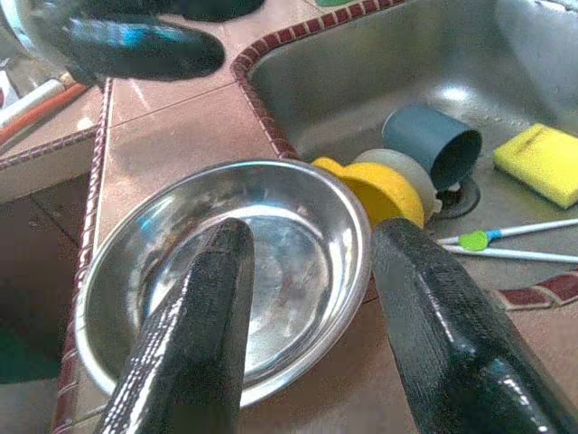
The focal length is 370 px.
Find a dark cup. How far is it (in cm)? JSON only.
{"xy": [440, 142], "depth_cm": 37.5}
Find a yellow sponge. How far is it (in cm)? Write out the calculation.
Position in the image: (540, 155)
Edges: (530, 185), (563, 133)
Span in the image = sqrt((563 - 530)^2 + (185 - 133)^2) = 62 px
Actual span: about 6.7 cm
Depth = focal length * actual span / span in the image = 370 * 6.7 / 62 = 40.0 cm
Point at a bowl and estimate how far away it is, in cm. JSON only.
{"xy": [308, 221], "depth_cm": 21.3}
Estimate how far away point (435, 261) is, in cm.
7.3
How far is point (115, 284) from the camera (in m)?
0.20
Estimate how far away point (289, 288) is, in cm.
18.9
